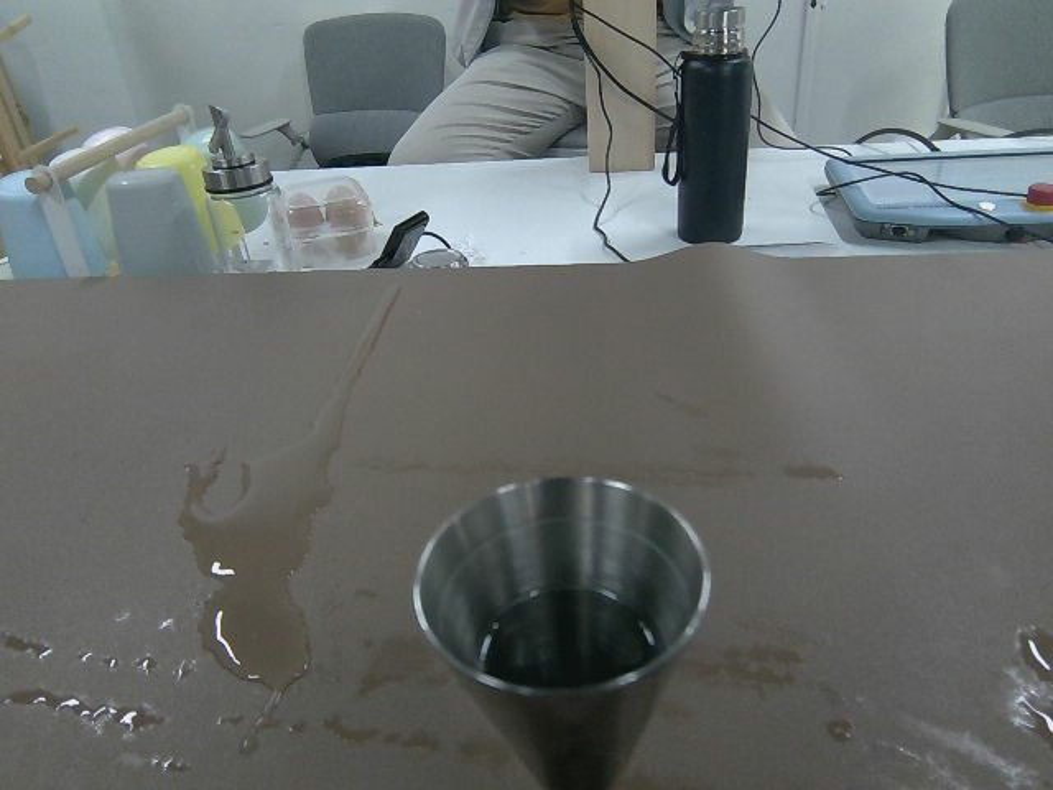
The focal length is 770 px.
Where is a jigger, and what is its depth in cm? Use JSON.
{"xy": [561, 591], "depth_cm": 14.7}
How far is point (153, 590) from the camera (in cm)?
29.1
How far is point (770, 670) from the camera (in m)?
0.242
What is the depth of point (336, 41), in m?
2.116
